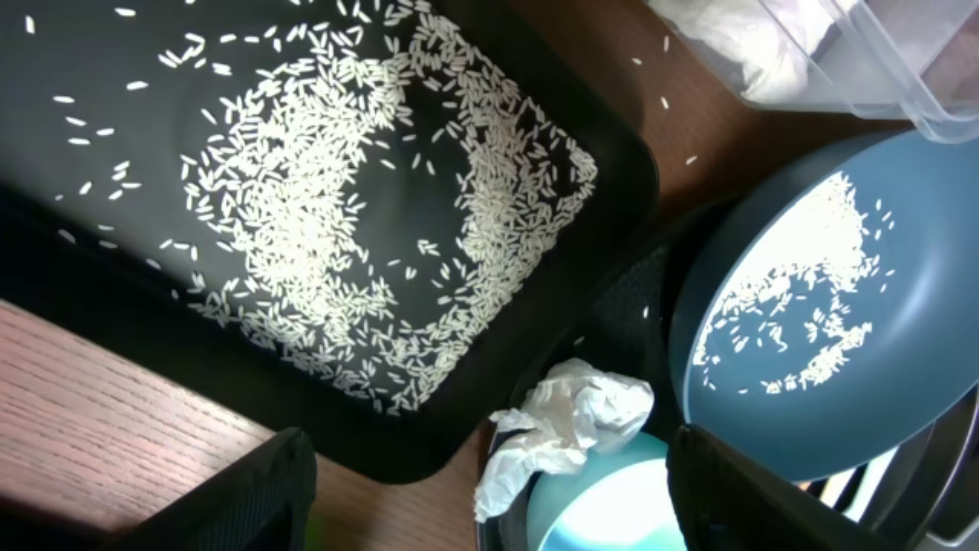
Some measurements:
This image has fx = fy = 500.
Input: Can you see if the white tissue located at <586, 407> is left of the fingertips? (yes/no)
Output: no
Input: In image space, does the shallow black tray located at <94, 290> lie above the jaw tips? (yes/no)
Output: Yes.
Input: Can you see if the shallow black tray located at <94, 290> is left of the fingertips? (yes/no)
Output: yes
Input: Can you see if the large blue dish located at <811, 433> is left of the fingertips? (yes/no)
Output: no
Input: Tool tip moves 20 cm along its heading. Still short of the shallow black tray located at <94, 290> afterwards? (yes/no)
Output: no
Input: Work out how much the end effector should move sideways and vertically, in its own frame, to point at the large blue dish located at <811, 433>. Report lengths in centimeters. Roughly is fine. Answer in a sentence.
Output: The alignment correction needed for the large blue dish located at <811, 433> in the gripper frame is 19 cm right and 14 cm down.
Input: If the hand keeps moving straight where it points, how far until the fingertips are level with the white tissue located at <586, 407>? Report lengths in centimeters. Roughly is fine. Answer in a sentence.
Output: The axial distance from the jaws to the white tissue located at <586, 407> is 12 cm.
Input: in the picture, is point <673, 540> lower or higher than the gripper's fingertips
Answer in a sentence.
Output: In the picture, point <673, 540> appears lower than the gripper's fingertips.
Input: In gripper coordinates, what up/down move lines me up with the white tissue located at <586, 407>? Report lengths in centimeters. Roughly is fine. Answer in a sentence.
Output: In gripper coordinates, the vertical correction needed to align with the white tissue located at <586, 407> is 9 cm down.
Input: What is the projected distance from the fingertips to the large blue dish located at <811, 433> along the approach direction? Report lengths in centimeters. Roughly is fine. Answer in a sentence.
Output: To be level with the large blue dish located at <811, 433>, the gripper must still advance 16 cm.
